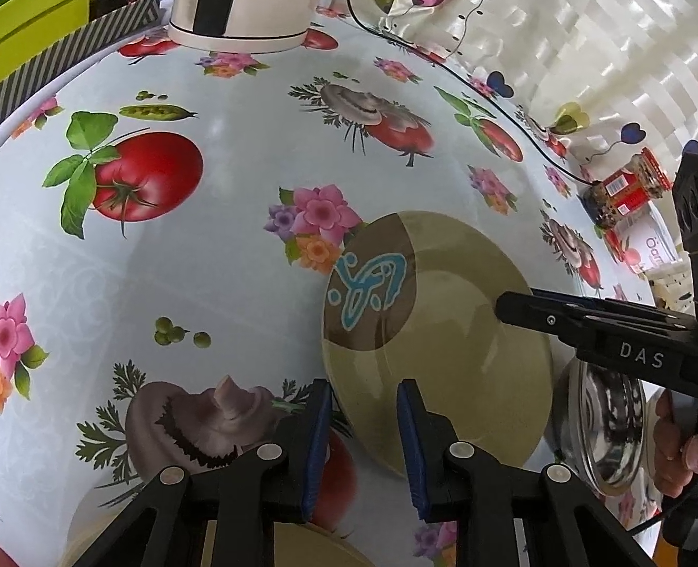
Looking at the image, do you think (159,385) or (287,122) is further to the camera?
(287,122)

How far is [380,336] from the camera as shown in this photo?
144 mm

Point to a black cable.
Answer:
(510, 121)

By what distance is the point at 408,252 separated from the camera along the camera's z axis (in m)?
0.16

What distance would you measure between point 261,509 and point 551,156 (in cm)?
51.2

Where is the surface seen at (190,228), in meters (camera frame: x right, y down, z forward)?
(-0.076, -0.027, 0.142)

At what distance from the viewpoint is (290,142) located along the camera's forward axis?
18.7cm

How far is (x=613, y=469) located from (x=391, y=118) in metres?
0.33

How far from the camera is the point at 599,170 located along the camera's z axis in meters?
0.40

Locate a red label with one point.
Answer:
(629,195)

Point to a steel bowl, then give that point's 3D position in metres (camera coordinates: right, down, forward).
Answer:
[606,428], at (0.211, 0.115, 0.183)

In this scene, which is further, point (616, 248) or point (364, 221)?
point (616, 248)

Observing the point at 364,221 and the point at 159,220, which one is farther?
the point at 364,221

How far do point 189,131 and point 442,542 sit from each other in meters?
0.27

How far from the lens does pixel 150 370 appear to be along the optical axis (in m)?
0.11

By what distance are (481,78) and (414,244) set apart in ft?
1.29

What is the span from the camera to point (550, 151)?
387 mm

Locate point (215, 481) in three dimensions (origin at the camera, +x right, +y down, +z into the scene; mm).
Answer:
(-35, 49, 66)

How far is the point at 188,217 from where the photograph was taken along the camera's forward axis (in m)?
0.14

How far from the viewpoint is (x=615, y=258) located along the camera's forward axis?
1.122 ft

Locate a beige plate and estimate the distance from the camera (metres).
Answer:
[447,354], 0.158 metres
